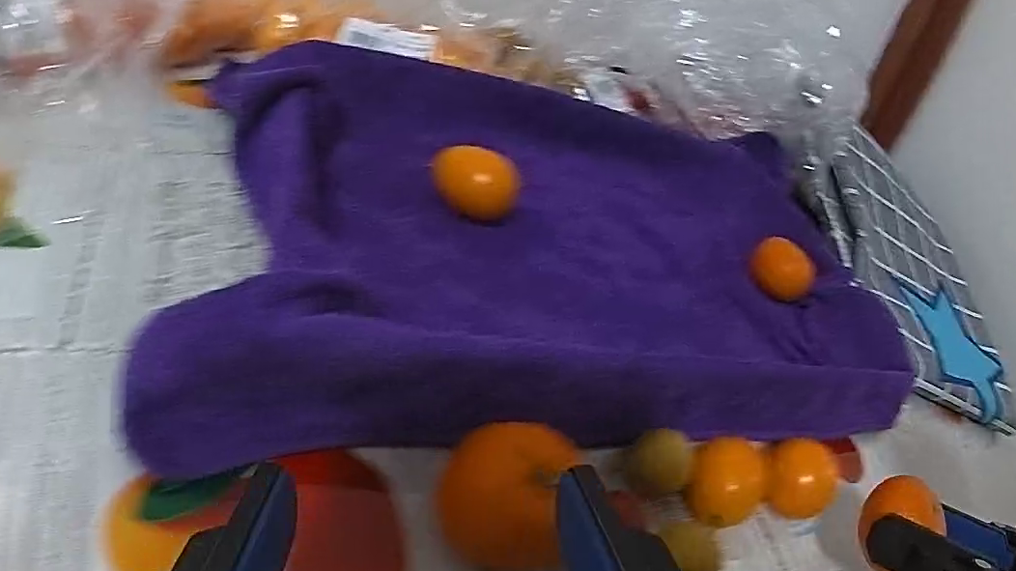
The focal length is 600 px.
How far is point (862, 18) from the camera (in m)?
0.499
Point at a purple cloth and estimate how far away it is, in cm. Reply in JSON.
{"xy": [609, 312], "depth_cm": 25.3}
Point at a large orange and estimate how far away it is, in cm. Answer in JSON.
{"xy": [496, 495], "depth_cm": 14.5}
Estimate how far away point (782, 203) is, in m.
0.359
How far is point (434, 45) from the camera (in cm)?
33.8
